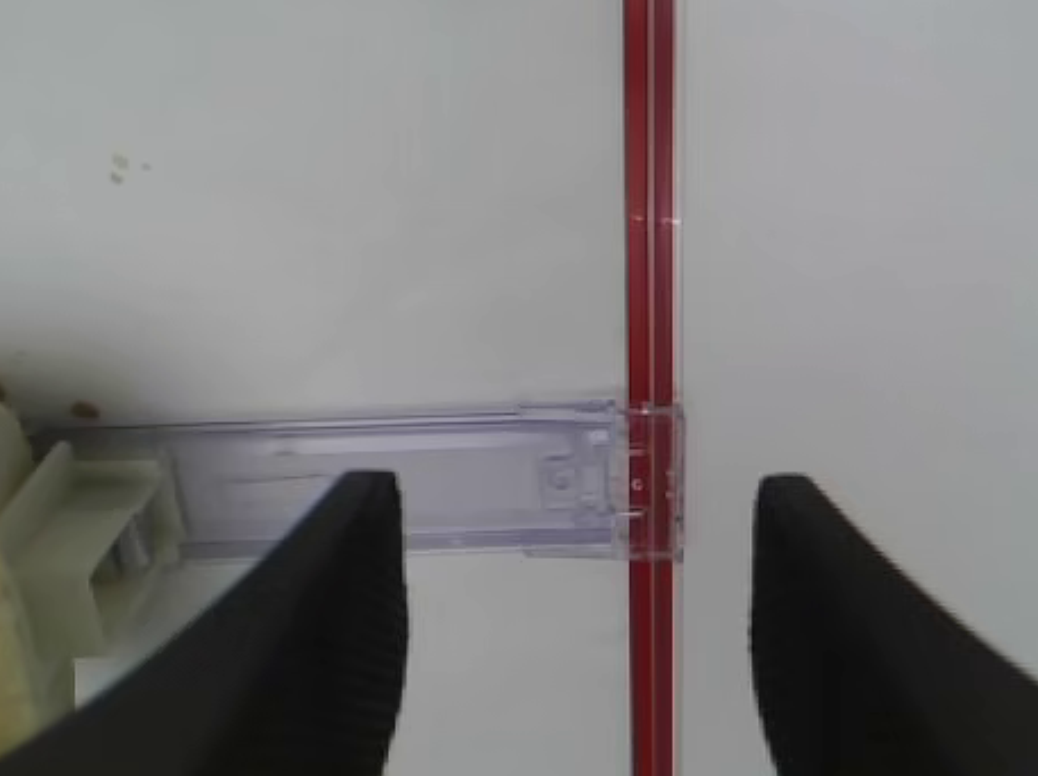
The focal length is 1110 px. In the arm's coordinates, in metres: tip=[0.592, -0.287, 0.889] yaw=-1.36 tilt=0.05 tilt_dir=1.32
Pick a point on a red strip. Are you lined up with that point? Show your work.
Red strip: pixel (648, 675)
Where the gripper would land: (604, 215)
Error right in the image ~ 0.006 m
Error up in the image ~ 0.016 m, after correcting for the viewing angle (in raw pixels, the point is below the landing spot)
Image right, in the arm's axes = (cos(yaw), sin(yaw)) = (cos(-1.36), sin(-1.36)) = (0.209, -0.978)
Image up, in the arm's axes = (-sin(yaw), cos(yaw)) = (0.978, 0.209)
Move = error right * image right + error up * image up = 0.006 * (0.209, -0.978) + 0.016 * (0.978, 0.209) = (0.017, -0.003) m
New position = tip + move = (0.592, -0.287) + (0.017, -0.003) = (0.609, -0.290) m
Distance to move = sqrt(0.017**2 + (-0.003)**2) = 0.017 m
Lined up (within 0.02 m)? 0.017 < 0.02, so yes
